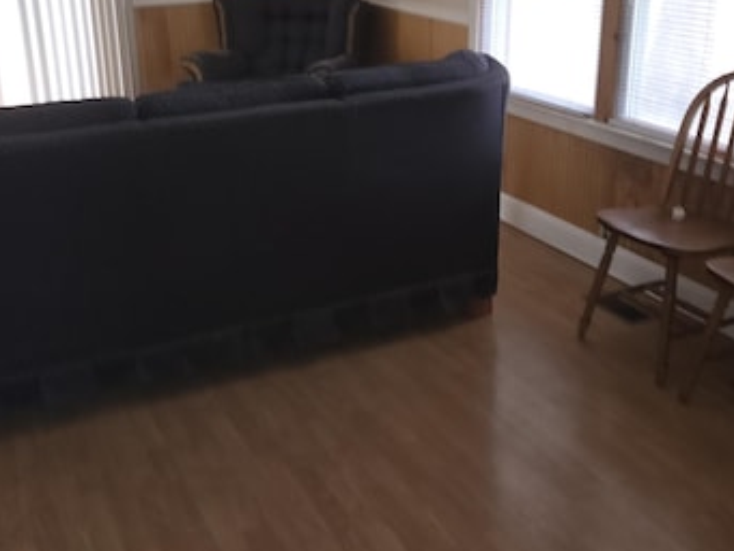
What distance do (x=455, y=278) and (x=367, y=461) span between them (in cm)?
92

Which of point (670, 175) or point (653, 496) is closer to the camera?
point (653, 496)

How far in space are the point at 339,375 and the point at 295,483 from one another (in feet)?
1.89

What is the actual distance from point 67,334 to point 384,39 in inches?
124

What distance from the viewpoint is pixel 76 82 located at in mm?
5232

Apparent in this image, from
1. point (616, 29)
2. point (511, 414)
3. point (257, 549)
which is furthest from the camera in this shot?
point (616, 29)

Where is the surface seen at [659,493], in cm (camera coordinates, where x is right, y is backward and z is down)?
(80, -236, 59)

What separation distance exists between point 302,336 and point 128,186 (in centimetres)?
84

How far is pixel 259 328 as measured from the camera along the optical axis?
288cm

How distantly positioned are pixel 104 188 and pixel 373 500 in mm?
1185

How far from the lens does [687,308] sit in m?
3.15

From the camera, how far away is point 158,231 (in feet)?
8.46

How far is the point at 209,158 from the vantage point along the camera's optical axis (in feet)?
8.38

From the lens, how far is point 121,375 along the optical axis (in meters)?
2.73

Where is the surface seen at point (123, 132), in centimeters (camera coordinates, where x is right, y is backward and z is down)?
(-72, -242, -42)

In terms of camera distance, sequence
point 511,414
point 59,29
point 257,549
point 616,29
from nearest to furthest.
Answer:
1. point 257,549
2. point 511,414
3. point 616,29
4. point 59,29

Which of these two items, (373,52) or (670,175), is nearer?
(670,175)

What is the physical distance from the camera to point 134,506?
235 centimetres

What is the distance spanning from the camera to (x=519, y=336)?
318 centimetres

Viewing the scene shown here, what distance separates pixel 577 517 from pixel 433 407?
0.62 meters

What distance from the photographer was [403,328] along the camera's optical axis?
3234 millimetres

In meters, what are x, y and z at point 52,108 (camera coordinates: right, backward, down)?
(-0.94, -2.42, -0.50)

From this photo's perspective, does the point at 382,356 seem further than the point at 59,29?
No
